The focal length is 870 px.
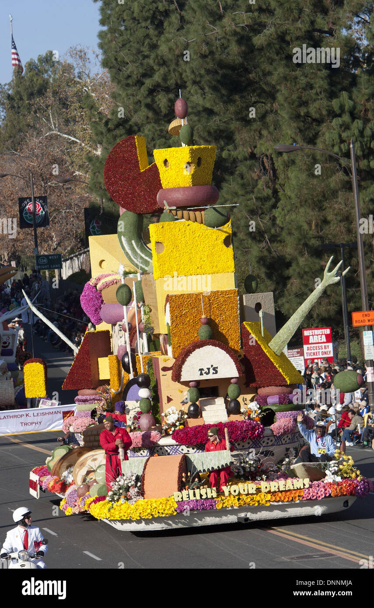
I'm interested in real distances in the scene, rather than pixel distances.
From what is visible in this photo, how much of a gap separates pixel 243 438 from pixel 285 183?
24609mm

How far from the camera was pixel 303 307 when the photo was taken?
1636 centimetres

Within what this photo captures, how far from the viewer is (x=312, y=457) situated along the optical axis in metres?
15.3

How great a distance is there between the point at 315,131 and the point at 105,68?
1689cm

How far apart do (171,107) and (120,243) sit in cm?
2609

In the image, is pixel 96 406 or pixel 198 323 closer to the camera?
pixel 198 323

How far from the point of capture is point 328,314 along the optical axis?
117 ft

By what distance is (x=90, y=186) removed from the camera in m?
47.6

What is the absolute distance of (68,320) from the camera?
45.7 m

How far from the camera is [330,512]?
46.8 feet

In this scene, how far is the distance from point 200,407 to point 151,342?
2988 millimetres

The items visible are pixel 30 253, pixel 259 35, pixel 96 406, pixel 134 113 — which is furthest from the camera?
pixel 30 253

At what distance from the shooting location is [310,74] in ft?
115

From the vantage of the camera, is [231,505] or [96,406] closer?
[231,505]

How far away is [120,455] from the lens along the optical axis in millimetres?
14430

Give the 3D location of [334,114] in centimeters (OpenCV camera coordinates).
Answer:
(597, -766, 3512)

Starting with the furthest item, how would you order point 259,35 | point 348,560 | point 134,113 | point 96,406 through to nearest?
point 134,113 → point 259,35 → point 96,406 → point 348,560

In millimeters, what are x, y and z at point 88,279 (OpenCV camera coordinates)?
(-6423, -1584, 56781)

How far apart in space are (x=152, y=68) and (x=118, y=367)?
99.5 feet

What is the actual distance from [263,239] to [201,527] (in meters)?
23.8

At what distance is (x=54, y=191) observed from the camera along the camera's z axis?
6906 cm

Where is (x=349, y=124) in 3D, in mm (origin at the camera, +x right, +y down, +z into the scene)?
(6429, -7096, 34469)

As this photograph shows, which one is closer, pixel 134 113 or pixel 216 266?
pixel 216 266
